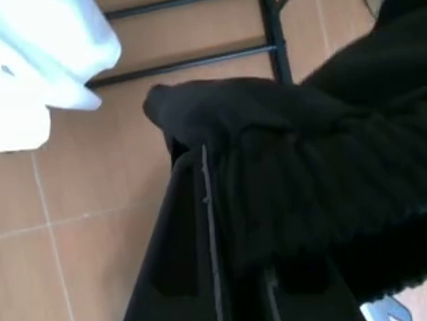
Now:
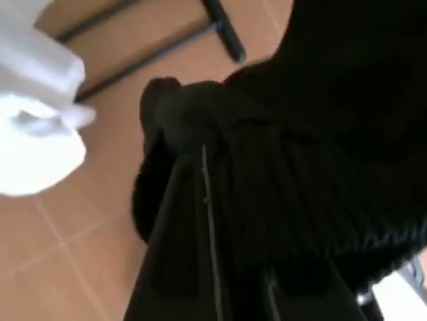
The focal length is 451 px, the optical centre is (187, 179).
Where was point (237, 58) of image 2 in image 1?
[282, 82]
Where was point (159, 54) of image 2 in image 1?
[203, 60]
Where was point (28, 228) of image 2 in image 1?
[18, 198]
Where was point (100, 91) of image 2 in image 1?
[135, 80]
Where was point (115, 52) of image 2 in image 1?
[161, 46]
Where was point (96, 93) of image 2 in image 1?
[130, 81]
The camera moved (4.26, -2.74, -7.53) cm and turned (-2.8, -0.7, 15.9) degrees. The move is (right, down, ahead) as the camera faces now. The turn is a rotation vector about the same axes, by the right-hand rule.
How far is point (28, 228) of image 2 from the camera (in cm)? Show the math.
In image 1: (18, 198)
Lens distortion: small
With the camera's turn undone = (18, 198) rotated by (2.8, 0.7, -15.9) degrees = (33, 221)
Parallax in y = 221 - 228 = -7 px, too small to triangulate
Depth by eye ≈ 123.2 cm
